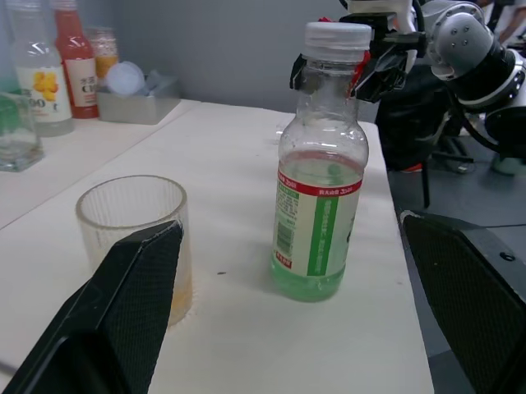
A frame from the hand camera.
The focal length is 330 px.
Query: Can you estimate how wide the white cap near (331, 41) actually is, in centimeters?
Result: 2.1 cm
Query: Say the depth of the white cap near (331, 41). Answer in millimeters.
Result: 184 mm
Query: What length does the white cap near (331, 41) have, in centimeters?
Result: 3.7 cm
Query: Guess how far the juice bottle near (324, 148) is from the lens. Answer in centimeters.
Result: 21.0 cm
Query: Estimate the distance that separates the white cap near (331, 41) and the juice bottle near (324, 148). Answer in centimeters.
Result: 6.3 cm
